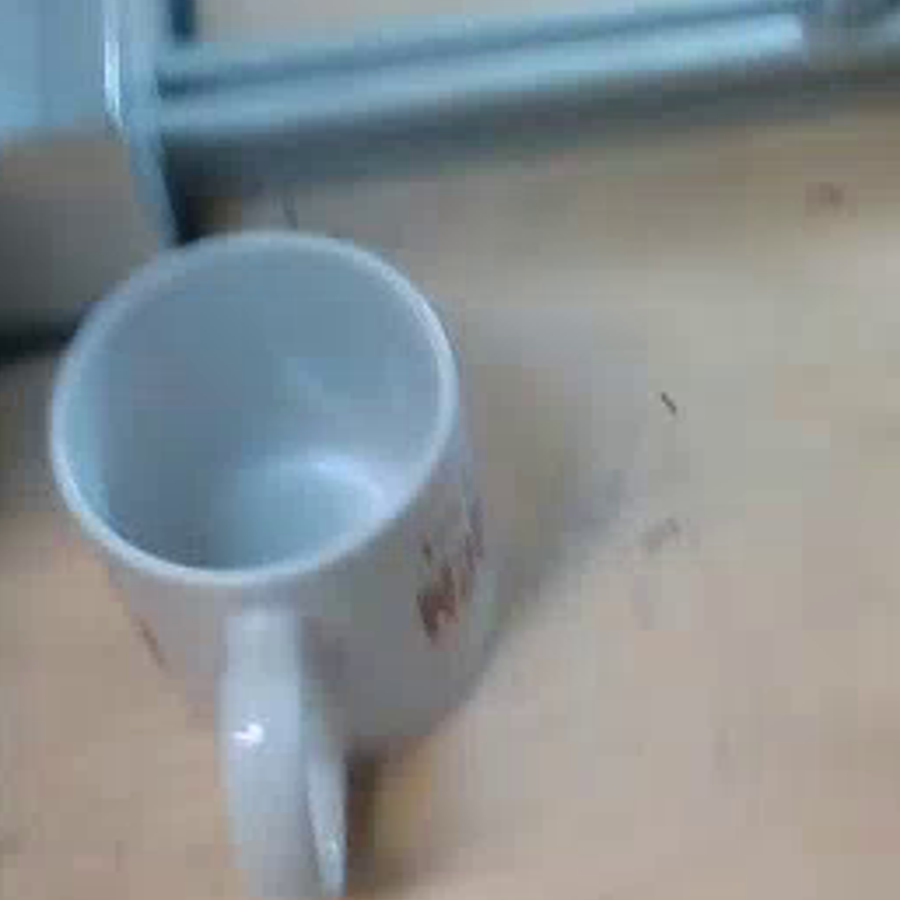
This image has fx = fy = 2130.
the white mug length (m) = 0.120
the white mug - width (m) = 0.073
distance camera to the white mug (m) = 0.483
